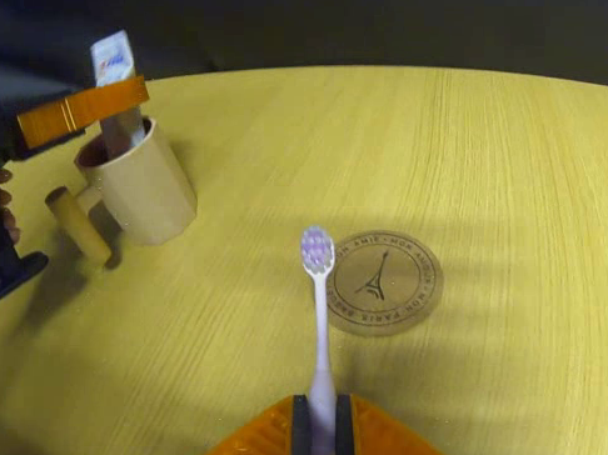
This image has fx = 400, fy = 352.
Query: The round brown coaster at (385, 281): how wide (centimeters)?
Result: about 7.7 centimeters
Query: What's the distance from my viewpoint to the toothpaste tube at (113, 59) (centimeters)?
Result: about 27.2 centimeters
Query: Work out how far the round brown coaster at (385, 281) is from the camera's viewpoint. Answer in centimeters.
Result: about 26.7 centimeters
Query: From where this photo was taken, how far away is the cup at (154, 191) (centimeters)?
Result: about 31.0 centimeters
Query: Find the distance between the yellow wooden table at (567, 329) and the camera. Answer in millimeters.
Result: about 209 millimeters
